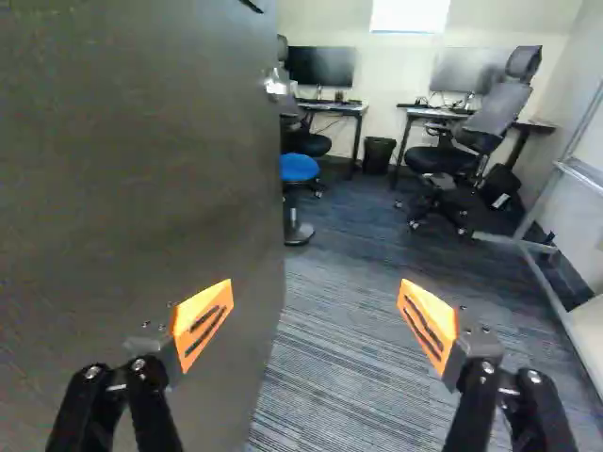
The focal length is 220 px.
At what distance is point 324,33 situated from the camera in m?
2.424

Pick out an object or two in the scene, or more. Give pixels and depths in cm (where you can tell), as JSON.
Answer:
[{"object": "bin", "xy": [378, 154], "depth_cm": 268.9}, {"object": "dark door", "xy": [141, 169]}, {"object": "metal-framed stand", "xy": [538, 270], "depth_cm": 131.6}, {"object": "blue stool", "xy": [299, 168], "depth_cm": 132.2}]

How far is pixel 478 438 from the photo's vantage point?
0.245 ft

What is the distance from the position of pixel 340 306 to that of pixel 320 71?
2583 millimetres

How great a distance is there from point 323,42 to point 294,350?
306.1 cm

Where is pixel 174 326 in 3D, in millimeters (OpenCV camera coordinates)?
(-77, 51, 127)

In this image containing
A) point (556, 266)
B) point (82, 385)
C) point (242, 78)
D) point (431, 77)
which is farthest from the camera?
point (431, 77)

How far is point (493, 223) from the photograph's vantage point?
6.454ft

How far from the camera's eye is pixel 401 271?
143.3 centimetres

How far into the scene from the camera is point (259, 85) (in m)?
0.561

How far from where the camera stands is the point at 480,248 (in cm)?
164.3

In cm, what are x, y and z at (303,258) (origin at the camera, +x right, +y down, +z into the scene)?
(-4.1, 14.8, 150.3)

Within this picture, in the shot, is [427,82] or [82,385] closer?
[82,385]

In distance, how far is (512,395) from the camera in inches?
3.86

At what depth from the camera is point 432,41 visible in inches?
85.15

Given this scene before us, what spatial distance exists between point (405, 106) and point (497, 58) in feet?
2.725

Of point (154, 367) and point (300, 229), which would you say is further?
point (300, 229)

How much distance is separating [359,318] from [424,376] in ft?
1.157
